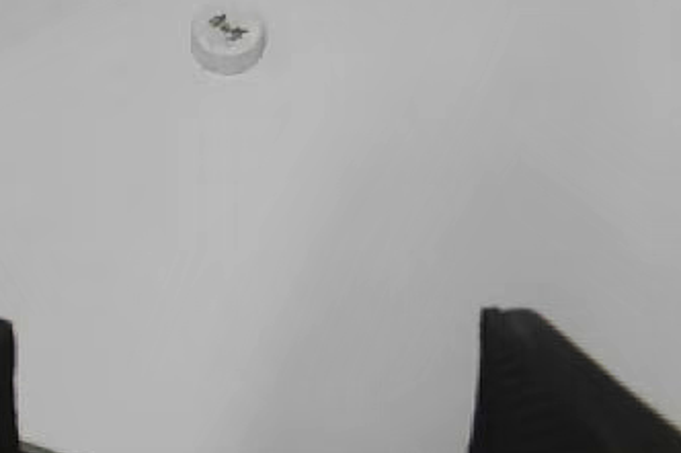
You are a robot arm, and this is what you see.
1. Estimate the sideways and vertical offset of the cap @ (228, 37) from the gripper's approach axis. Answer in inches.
left 0.2, then down 1.7
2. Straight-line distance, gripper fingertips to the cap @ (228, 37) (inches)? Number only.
11.7
